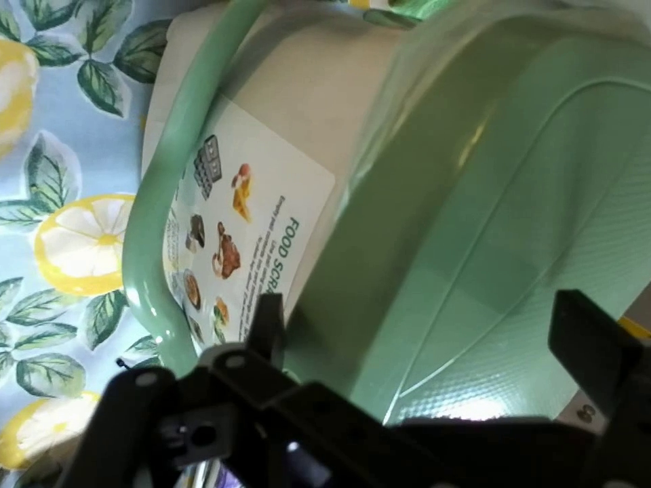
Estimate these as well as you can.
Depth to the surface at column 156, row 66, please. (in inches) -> I'd estimate 11in.
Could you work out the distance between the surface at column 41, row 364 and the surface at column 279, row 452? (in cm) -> Estimated: 30cm.
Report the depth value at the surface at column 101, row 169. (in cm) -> Depth: 28cm.
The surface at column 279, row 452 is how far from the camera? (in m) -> Around 0.10m.
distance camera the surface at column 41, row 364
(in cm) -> Approximately 33cm.
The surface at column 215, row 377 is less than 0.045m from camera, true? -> no
